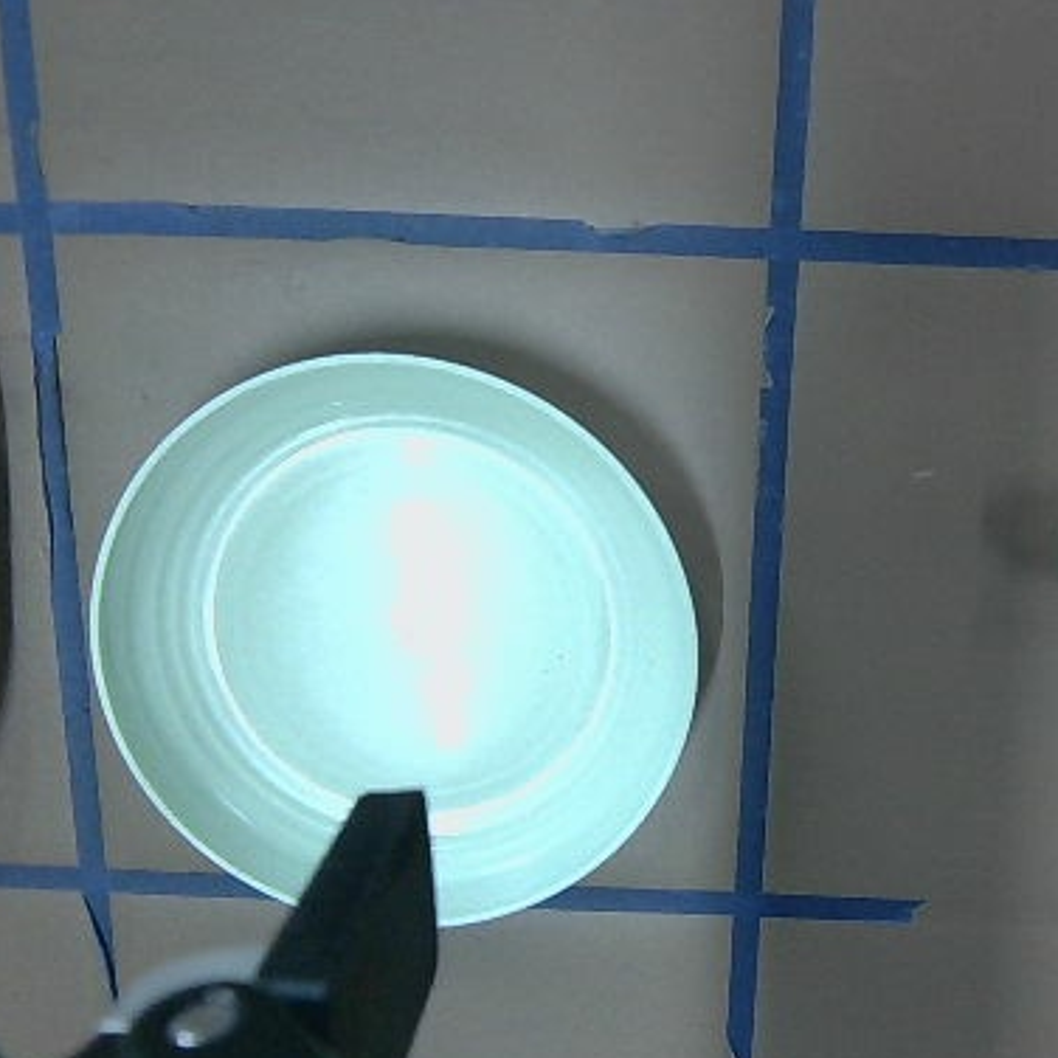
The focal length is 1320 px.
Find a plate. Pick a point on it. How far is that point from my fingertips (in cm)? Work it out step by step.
Where the fingertips would meet: pixel (823, 826), depth ≈ 15.9 cm
Plate: pixel (384, 575), depth ≈ 44.0 cm
Ahead = object depth − fingertip depth = 44.0 − 15.9 = 28.1 cm
Right of the fingertips ≈ -12.6 cm
Down from the fingertips ≈ -1.5 cm
Straight-line distance = √(ahead² + right² + down²) = √(28.1² + (-12.6)² + (-1.5)²) = 30.8 cm
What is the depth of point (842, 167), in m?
0.41
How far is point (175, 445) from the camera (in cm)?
41.1
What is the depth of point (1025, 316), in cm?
42.3
